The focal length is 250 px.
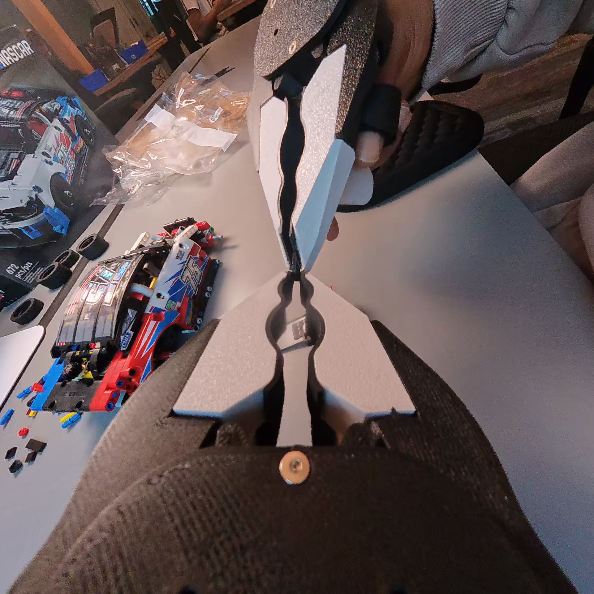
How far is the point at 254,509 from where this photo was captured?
45mm

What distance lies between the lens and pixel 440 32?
15.1cm

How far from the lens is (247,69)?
2.240ft

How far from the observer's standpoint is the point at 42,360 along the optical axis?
317 millimetres

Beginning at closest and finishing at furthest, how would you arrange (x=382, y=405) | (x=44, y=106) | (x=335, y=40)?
1. (x=382, y=405)
2. (x=335, y=40)
3. (x=44, y=106)

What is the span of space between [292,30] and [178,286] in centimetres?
20.9

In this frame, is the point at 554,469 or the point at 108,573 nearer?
the point at 108,573

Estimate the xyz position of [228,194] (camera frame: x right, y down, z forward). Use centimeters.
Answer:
(-10.7, -16.0, 39.1)

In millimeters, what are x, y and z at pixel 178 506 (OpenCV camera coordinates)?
(-21, 38, 45)

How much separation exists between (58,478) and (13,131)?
560 millimetres

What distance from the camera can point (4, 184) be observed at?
1.362 ft

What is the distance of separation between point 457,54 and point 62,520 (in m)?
0.282

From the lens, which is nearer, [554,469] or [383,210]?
[554,469]

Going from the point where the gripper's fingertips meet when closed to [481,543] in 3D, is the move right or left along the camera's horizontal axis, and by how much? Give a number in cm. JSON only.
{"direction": "right", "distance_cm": 3.0}

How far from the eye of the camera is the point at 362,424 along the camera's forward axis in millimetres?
62

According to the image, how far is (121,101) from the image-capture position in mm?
768

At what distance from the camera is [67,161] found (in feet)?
1.621

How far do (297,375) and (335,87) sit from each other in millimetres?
175

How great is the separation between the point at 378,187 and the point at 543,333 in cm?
18.3

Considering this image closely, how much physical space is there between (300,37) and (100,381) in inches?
10.22

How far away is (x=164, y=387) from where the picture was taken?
2.76 inches

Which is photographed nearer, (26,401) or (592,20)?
(592,20)

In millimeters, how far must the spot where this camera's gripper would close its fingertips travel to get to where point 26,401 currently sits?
360

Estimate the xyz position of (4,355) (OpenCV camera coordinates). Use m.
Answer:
(-0.409, 0.082, 0.348)

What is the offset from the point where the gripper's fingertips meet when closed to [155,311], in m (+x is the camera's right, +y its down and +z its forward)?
(-0.127, 0.027, 0.072)

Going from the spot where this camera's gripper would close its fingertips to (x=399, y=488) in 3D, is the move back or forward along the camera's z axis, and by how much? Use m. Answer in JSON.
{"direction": "back", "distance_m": 0.105}

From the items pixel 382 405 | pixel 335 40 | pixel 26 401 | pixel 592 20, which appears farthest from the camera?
pixel 26 401
